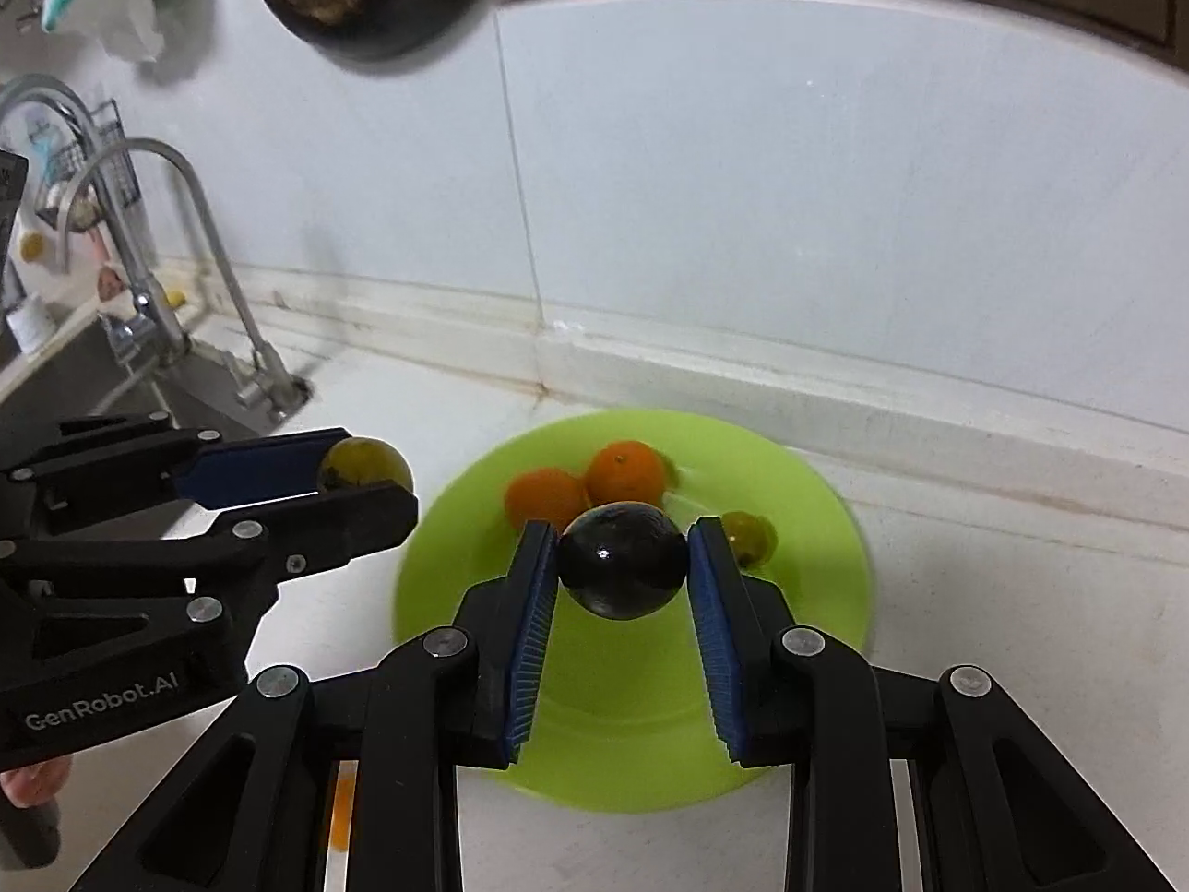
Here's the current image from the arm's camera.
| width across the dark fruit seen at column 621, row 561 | 26 millimetres. |
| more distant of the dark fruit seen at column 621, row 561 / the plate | The plate. |
